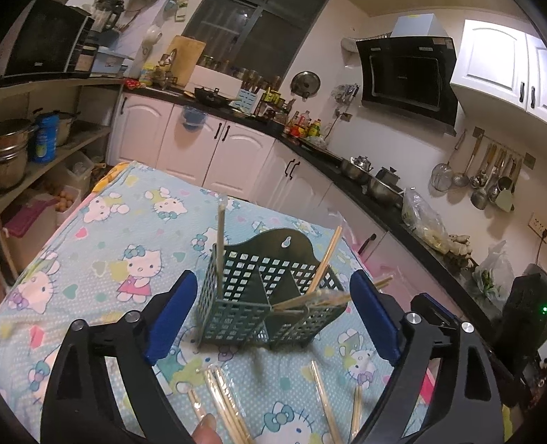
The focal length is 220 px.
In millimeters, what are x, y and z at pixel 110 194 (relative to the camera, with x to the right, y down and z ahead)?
(-367, -60, 382)

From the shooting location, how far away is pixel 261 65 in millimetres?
1741

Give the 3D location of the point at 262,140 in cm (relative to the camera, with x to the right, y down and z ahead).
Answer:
(-8.7, -62.5, 157.7)

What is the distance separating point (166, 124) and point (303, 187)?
1044 mm

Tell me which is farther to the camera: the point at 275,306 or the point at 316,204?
the point at 316,204

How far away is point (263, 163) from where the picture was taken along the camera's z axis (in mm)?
1689

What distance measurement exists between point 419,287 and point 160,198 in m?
0.754

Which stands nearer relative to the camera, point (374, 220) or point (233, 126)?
point (374, 220)

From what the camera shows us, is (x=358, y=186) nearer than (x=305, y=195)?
Yes

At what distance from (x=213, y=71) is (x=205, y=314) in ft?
6.833

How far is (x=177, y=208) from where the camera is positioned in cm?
46.8

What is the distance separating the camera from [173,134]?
1336 mm

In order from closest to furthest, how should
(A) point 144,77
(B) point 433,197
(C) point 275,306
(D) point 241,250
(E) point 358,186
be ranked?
1. (C) point 275,306
2. (D) point 241,250
3. (E) point 358,186
4. (B) point 433,197
5. (A) point 144,77

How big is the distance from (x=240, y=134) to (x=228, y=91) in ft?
2.114

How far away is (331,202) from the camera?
952 millimetres

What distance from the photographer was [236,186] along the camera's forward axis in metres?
1.753

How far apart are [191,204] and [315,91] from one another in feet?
6.610

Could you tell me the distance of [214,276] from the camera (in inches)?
8.30

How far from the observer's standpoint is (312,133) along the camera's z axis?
187.9 cm

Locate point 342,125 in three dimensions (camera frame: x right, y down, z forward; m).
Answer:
(0.637, -0.888, 1.782)

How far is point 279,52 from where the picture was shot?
1.699 metres

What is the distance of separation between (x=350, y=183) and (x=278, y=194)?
2.021 ft

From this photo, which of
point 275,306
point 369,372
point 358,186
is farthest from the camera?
point 358,186
